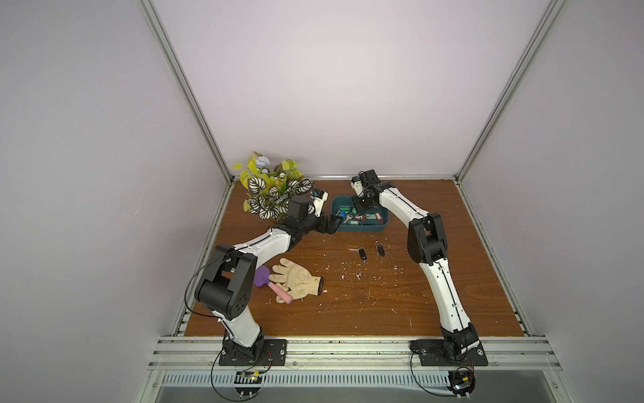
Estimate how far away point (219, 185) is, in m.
1.227
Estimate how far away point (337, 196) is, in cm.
106.9
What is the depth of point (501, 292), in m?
0.876
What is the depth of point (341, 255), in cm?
97.3
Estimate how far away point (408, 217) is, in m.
0.697
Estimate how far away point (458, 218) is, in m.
1.103
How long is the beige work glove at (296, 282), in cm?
20.4
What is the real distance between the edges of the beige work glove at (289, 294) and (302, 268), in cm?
10.0
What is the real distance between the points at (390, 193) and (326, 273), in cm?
38.9
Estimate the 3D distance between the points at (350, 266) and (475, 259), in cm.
49.7
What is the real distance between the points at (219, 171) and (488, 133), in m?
1.243
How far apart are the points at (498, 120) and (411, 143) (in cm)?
34.5
